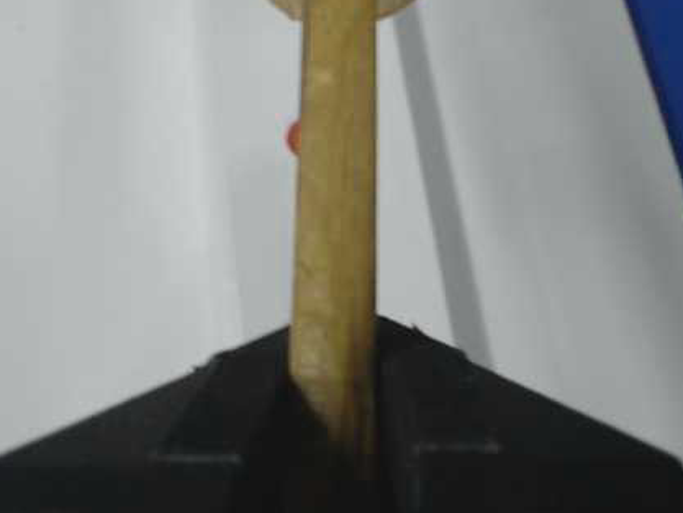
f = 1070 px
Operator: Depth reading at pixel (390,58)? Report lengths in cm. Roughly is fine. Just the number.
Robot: 31
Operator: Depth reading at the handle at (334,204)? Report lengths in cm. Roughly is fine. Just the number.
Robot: 13
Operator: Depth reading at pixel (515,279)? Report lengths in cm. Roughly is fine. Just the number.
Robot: 30
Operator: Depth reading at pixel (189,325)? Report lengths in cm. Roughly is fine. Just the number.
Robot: 29
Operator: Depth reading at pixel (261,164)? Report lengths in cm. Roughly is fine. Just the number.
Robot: 29
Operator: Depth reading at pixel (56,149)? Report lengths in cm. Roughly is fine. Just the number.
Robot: 31
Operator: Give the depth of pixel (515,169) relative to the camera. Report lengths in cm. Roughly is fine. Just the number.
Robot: 32
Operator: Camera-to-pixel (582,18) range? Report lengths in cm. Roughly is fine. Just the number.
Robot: 35
